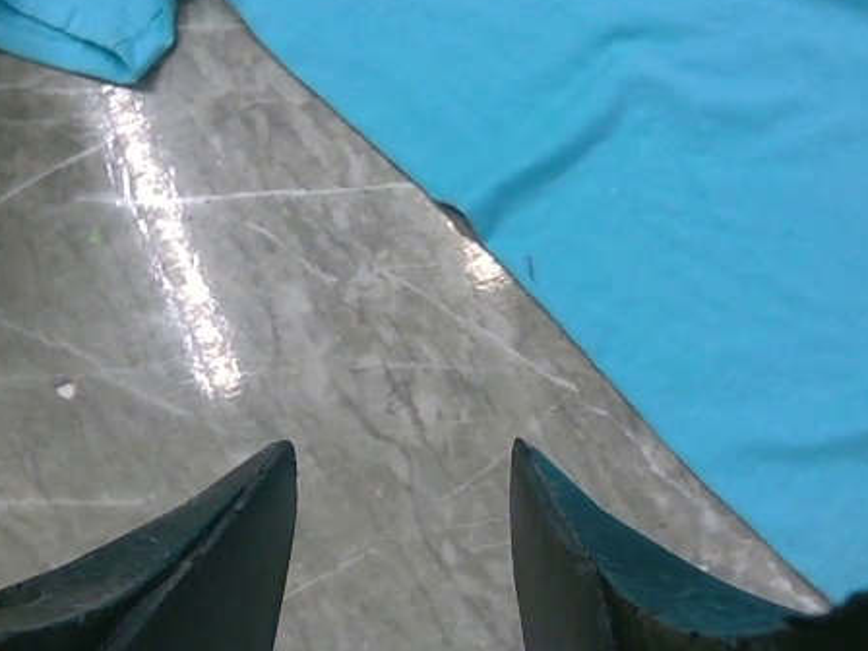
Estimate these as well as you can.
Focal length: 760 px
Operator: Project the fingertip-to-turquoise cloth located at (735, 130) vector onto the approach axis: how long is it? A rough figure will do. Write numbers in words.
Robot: nineteen centimetres
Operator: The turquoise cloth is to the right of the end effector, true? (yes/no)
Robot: yes
